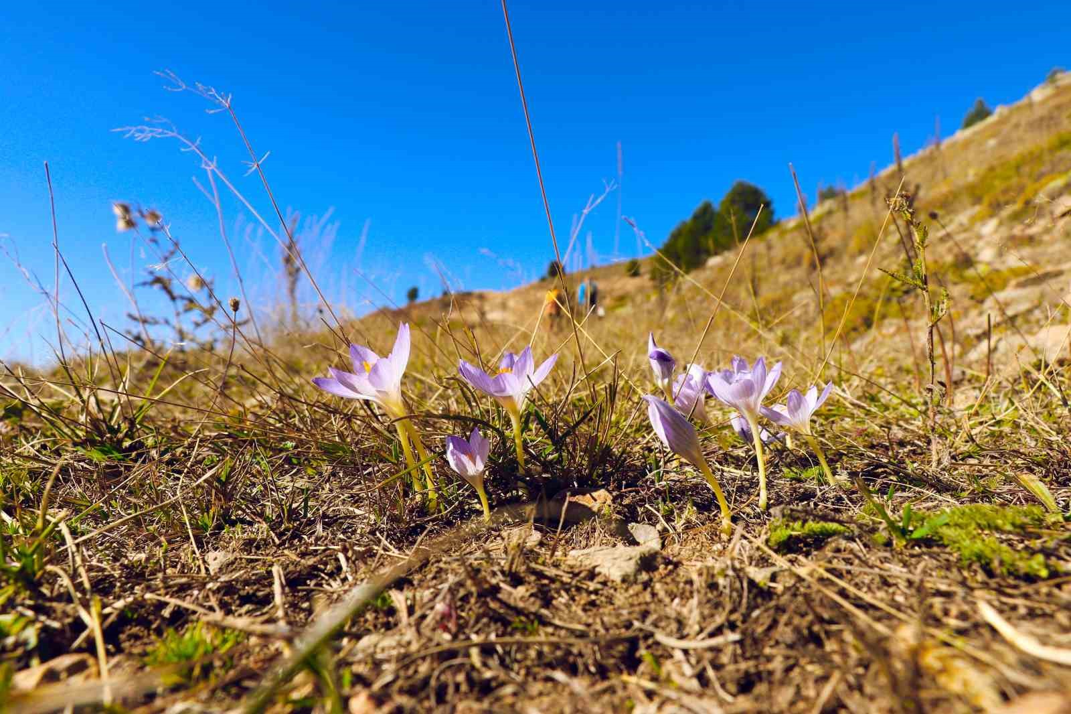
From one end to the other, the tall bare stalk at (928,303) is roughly 16.0 cm.
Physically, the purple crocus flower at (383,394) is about 8.7 cm in length.
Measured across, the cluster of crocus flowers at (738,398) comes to 9.7 cm.
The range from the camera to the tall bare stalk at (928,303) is 36.7 cm.
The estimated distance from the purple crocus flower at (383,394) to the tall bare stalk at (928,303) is 31.4 cm.
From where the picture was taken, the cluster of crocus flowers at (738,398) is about 32.7 cm away.
